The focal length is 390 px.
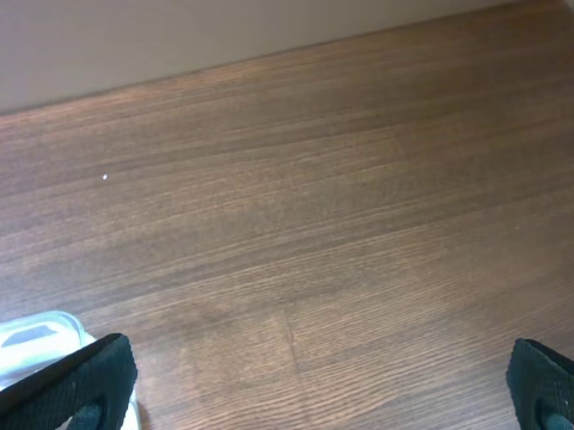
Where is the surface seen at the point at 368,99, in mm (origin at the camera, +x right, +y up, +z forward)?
(94, 132, 436)

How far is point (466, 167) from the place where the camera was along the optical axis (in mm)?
401

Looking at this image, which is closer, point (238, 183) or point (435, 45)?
point (238, 183)

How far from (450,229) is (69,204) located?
37.2 centimetres

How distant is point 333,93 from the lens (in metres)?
0.439

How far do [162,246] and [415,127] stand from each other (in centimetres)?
29.3

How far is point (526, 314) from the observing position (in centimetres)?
34.0

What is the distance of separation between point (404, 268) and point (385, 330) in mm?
61

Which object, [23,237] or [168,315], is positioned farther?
[23,237]

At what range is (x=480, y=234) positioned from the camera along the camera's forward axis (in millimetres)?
371

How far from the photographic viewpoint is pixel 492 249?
1.197 feet

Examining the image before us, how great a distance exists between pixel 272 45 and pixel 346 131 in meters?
0.138

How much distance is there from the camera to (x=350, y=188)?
393 millimetres

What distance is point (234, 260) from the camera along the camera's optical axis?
36.5 centimetres

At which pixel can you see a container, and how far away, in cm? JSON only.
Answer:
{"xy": [13, 348], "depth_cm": 26.6}

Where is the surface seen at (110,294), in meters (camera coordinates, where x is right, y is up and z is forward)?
(-0.154, -0.070, 0.356)

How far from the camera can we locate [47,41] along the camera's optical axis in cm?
37.2

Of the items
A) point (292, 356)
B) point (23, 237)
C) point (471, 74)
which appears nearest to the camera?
point (292, 356)
